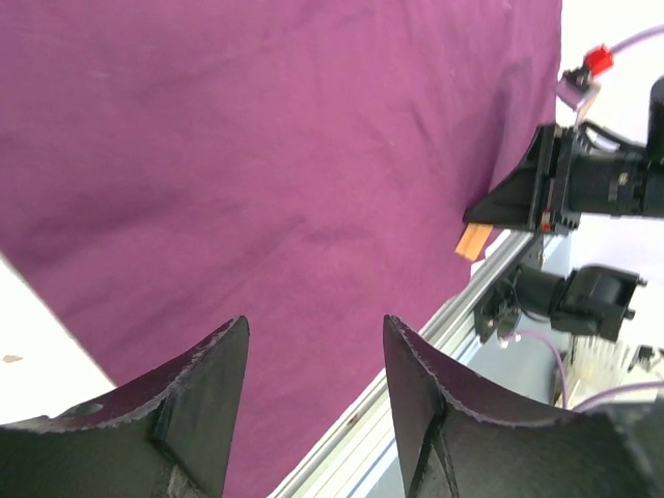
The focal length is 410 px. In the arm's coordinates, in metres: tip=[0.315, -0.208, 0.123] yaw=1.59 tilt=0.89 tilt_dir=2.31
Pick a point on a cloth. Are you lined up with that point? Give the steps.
Cloth: at (275, 161)
Going straight down, the gripper lands at: (186, 252)
Error right in the image ≈ 0.062 m
Error up in the image ≈ 0.046 m
Image right, in the arm's axes = (cos(yaw), sin(yaw)) = (cos(1.59), sin(1.59)) = (-0.019, 1.000)
Image up, in the arm's axes = (-sin(yaw), cos(yaw)) = (-1.000, -0.019)
Move = error right × image right + error up × image up = 0.062 × (-0.019, 1.000) + 0.046 × (-1.000, -0.019) = (-0.047, 0.061) m
Goal = tip + move = (0.315, -0.208) + (-0.047, 0.061) = (0.268, -0.147) m
Distance to move = √((-0.047)² + 0.061²) = 0.077 m
Lined up (within 0.02 m)? 0.077 ≥ 0.02, so no
